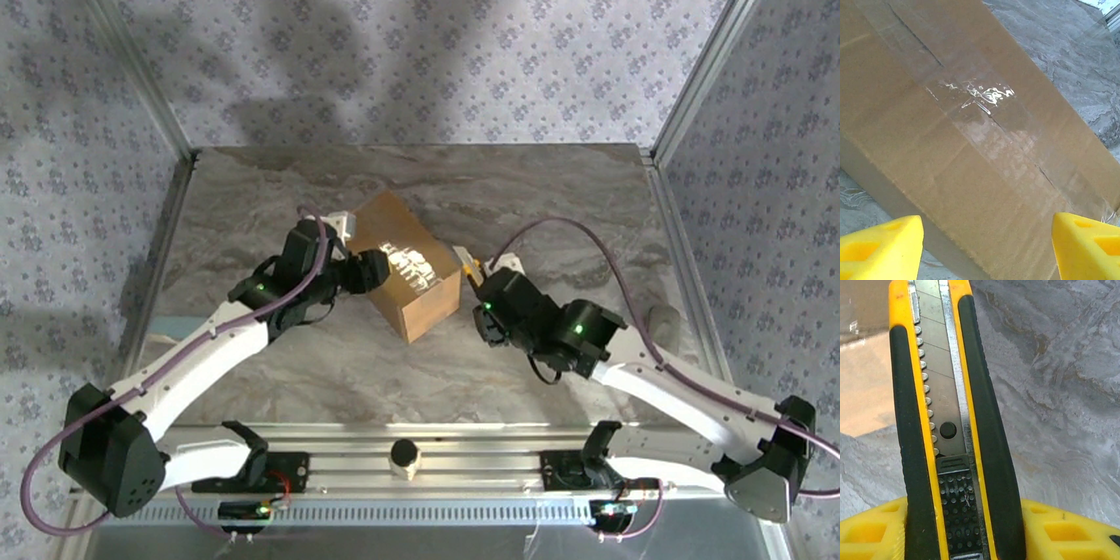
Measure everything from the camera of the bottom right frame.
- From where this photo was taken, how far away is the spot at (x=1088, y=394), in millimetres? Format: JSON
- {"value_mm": 311}
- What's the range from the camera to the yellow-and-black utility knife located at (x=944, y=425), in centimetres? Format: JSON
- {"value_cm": 7.6}
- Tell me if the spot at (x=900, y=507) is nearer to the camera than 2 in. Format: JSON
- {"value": false}
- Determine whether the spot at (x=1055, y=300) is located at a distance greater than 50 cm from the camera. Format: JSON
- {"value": false}
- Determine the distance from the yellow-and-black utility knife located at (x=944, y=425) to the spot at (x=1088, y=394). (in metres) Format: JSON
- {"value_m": 0.279}
